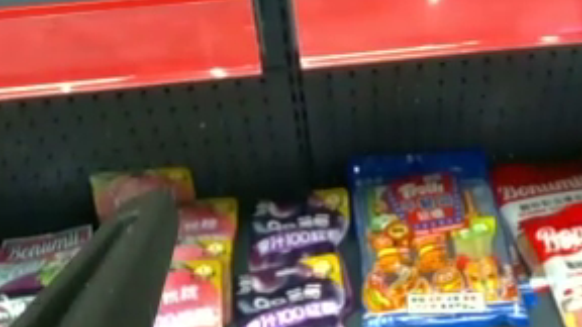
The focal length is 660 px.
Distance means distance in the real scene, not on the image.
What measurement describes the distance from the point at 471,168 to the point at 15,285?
519mm

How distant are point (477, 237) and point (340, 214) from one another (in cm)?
15.5

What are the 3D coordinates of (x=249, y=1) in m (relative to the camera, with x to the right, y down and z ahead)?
(-0.016, -0.074, 0.319)

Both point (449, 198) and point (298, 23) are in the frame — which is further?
point (449, 198)

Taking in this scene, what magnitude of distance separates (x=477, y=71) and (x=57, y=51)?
50.2 centimetres

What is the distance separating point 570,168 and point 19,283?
64.1 cm

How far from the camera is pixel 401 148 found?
78.3 cm

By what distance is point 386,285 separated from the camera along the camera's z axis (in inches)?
25.22

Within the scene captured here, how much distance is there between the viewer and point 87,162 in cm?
77.5

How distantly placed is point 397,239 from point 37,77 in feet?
1.427

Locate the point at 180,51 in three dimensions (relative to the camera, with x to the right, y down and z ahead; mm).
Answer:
(-49, -51, 325)

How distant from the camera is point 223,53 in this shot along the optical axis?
325 mm

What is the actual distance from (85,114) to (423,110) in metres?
0.364

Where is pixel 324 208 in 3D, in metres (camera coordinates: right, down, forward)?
(0.043, 0.054, 0.747)

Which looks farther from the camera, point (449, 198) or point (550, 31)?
point (449, 198)

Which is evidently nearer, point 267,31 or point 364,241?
point 267,31

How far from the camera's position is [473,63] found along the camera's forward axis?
2.326 ft

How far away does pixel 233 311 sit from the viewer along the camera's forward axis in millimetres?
672

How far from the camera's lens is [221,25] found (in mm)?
321

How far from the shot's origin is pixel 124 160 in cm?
77.8

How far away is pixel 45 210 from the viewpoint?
824 mm
